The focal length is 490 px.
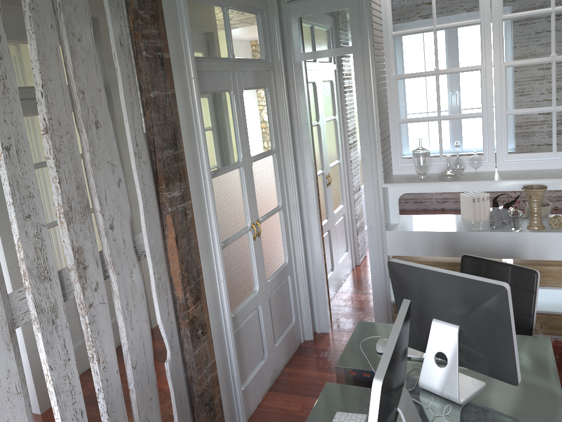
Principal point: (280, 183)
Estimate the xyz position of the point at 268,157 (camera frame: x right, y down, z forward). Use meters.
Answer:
(-0.09, -0.18, 3.37)

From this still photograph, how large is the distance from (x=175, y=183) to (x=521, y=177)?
226 cm

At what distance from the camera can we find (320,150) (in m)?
4.38

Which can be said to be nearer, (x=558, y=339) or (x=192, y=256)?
(x=192, y=256)

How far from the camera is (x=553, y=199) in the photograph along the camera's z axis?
6.47 m

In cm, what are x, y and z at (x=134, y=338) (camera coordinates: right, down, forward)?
(-62, 66, 206)

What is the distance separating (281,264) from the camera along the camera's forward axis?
11.6ft

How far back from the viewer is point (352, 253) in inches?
203

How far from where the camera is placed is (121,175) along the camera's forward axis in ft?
6.61

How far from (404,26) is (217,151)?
1760 mm

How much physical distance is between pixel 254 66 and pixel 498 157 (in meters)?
1.83

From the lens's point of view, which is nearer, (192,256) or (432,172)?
(192,256)

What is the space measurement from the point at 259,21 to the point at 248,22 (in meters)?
0.15

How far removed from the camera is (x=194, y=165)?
7.96ft

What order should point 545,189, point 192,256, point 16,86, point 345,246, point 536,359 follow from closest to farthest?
1. point 16,86
2. point 536,359
3. point 192,256
4. point 545,189
5. point 345,246

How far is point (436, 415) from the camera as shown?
1739 mm

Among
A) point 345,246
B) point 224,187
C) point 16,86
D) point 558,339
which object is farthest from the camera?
point 345,246

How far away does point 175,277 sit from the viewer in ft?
7.59

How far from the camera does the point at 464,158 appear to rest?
3.53 meters

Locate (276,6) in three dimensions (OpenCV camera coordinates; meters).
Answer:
(-0.03, -1.23, 3.37)

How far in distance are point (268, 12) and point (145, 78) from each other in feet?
4.99

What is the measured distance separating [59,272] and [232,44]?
1.72m

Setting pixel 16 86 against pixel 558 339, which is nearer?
pixel 16 86
